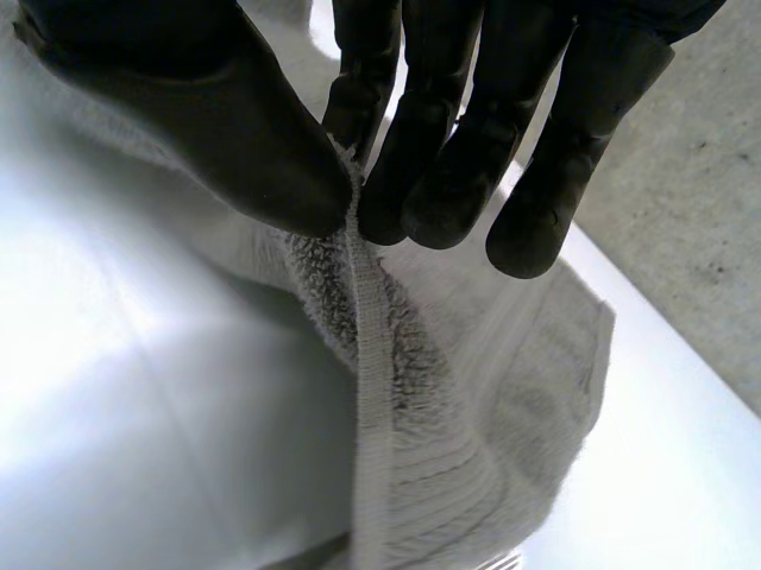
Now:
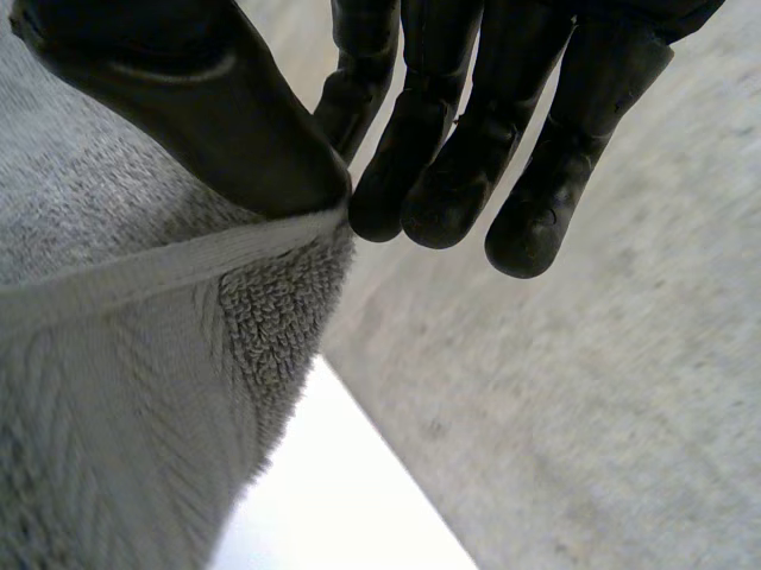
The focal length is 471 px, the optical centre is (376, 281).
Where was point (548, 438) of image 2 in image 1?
out of view
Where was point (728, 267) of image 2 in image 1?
out of view
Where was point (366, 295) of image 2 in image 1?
hidden
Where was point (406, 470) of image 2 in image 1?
[667, 323]
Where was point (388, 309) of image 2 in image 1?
[645, 126]
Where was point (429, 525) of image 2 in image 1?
[709, 383]
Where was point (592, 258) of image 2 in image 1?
out of view
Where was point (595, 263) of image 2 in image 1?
out of view
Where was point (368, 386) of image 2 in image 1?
[613, 227]
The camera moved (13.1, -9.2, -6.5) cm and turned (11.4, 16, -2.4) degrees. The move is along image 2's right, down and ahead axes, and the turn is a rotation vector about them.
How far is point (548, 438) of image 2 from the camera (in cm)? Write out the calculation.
In image 1: out of view, so can't triangulate
Estimated depth ≈ 57.2 cm
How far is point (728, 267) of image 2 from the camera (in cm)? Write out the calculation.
In image 1: out of view, so can't triangulate
Estimated depth ≈ 49.8 cm
